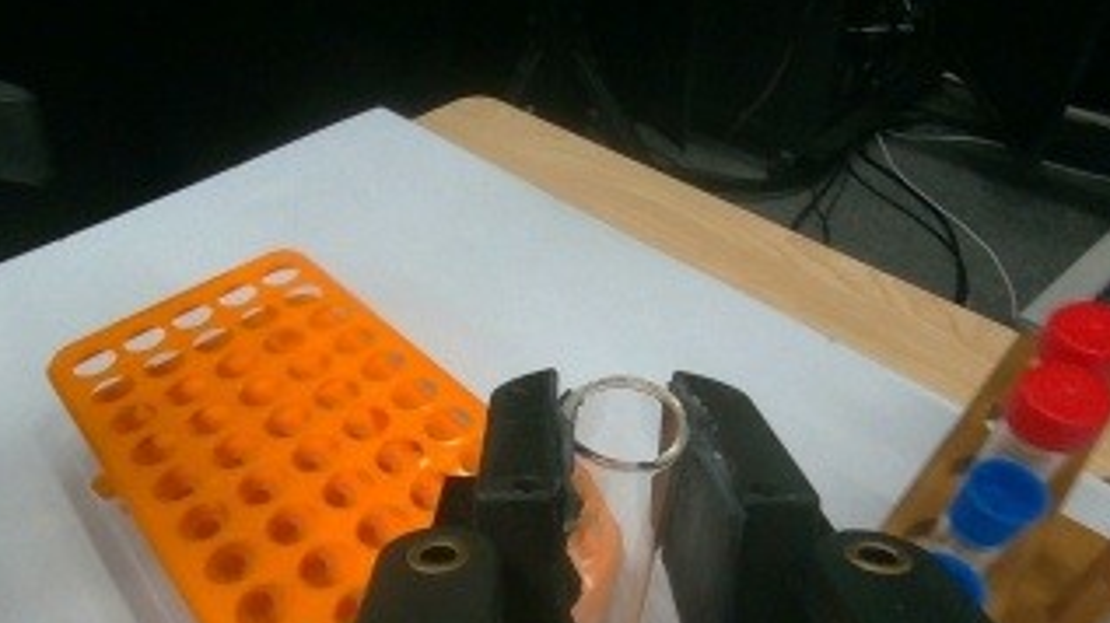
How wide does the blue cap at (999, 502) measure in mm?

About 21mm.

depth from camera for the blue cap at (999, 502)
(Unit: mm)

About 163mm.

Let me know the depth of the red cap at (1062, 400). (Unit: mm)

About 174mm.

How far does the blue cap at (999, 502) sit from the red cap at (1062, 400) in mm?

About 33mm.

